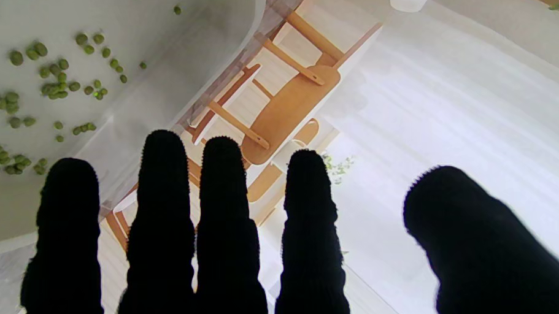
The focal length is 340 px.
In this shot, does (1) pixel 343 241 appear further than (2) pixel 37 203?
Yes

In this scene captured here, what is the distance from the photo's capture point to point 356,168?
17.85 inches

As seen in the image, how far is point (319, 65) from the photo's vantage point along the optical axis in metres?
0.492

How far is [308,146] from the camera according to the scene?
0.468 metres

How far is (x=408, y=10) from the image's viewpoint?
49.1 centimetres

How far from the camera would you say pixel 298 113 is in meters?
0.481

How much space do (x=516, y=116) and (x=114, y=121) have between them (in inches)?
17.93

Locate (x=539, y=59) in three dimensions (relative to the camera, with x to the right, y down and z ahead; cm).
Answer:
(31.6, -12.1, 44.9)

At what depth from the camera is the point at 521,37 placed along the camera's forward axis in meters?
0.457

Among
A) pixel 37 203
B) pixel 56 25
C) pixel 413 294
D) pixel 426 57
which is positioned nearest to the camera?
pixel 56 25

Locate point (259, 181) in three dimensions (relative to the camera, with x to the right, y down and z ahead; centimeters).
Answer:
(-3.0, 3.5, 47.1)

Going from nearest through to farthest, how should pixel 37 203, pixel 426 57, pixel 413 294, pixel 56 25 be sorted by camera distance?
pixel 56 25 < pixel 37 203 < pixel 413 294 < pixel 426 57

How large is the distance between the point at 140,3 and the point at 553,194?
472mm

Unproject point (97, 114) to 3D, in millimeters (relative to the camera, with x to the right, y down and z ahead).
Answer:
(-135, -32, 233)

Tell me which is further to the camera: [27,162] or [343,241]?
[343,241]

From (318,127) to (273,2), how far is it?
0.565 ft

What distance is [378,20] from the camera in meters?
0.495

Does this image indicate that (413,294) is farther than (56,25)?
Yes

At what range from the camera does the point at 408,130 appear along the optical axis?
0.454 meters

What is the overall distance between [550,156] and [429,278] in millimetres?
199

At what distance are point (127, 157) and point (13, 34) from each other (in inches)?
5.33

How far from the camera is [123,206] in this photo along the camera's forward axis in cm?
49.0

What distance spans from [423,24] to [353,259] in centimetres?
33.1
